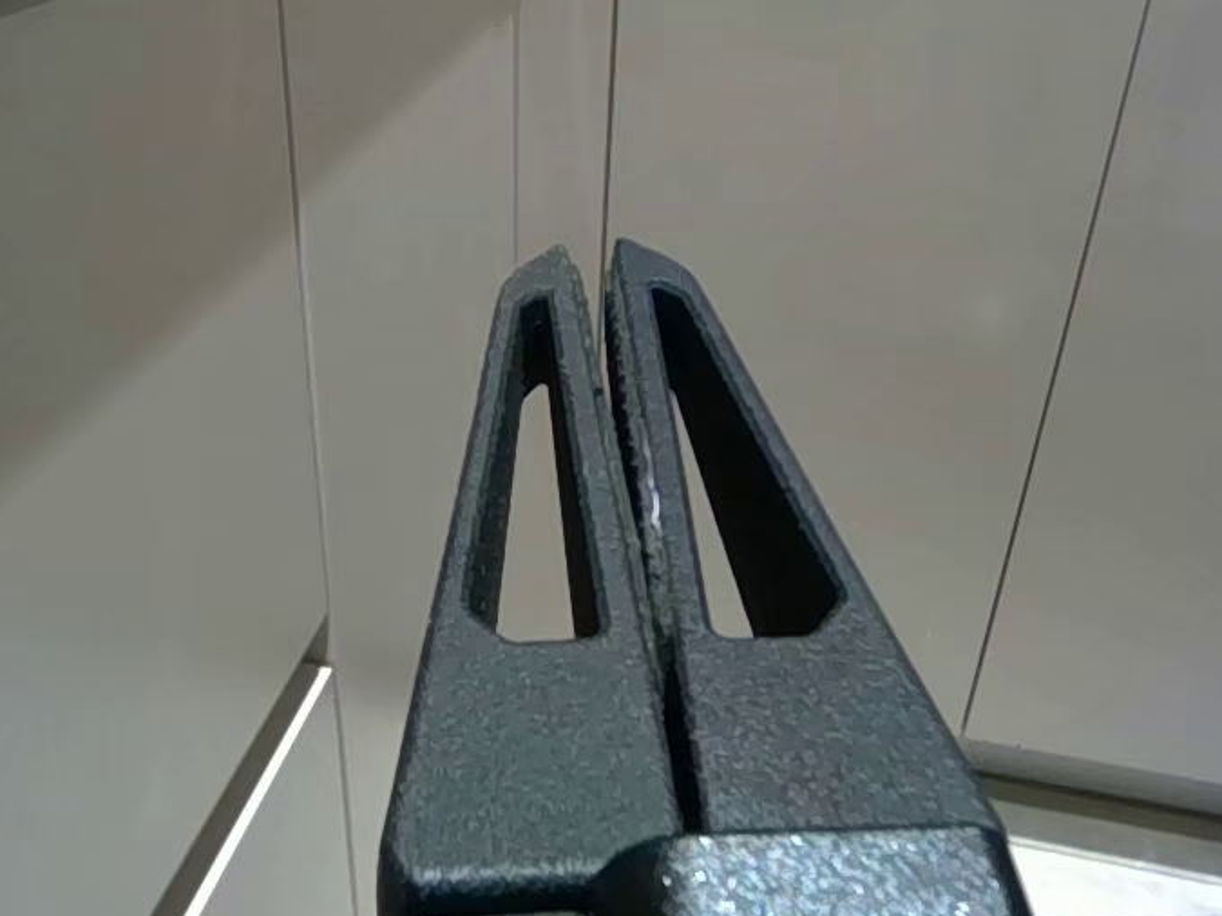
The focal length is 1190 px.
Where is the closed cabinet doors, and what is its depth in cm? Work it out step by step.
Pixel: (869, 279)
Edge pixels: (608, 189), (1073, 299)
Size in pixels = √((1073 - 608)² + (299 - 189)²) = 478 px
Actual size ≈ 31.7 cm
Distance = focal length · actual size / size in pixels = 1190 · 31.7 / 478 = 78.9 cm
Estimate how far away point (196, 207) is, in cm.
39.2
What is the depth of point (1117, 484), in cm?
82.9
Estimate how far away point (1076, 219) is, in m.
0.752
